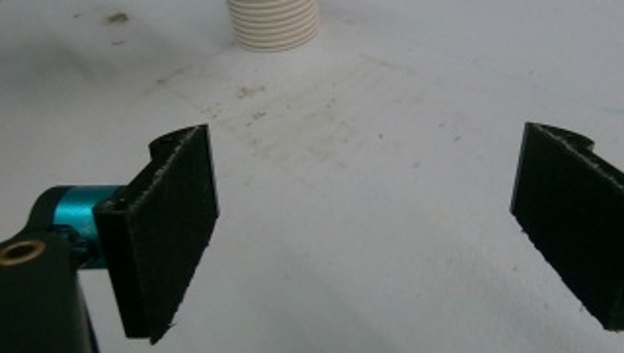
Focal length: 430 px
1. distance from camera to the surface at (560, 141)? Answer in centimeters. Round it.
9 centimeters.
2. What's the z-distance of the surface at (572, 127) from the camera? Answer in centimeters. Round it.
24 centimeters.
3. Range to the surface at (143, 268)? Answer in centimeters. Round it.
8 centimeters.
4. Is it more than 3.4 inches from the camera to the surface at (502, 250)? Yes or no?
Yes.
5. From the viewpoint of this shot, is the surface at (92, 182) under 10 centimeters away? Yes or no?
No.
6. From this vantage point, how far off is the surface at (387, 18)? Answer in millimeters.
357 millimeters.
